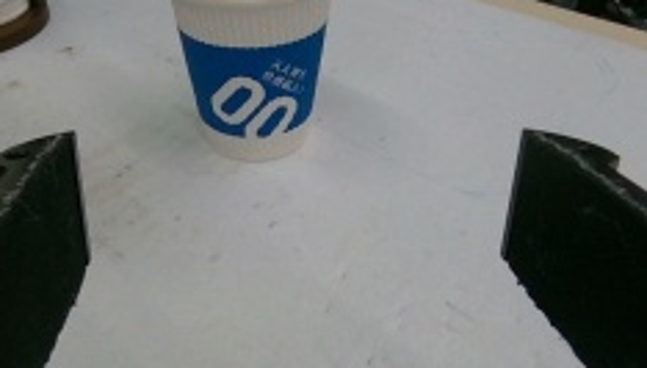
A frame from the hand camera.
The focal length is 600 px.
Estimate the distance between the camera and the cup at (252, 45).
26.2 cm.
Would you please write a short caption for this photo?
Blue and white cup before an open gripper
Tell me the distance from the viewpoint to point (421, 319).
24.0 cm.
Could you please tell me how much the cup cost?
I'm sorry, but the photo can't tell me what the cup cost.
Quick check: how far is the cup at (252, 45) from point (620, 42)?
27.7 cm.
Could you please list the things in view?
A cup, a white surface, two dark gripper jaws, and a partly visible brown curved object.
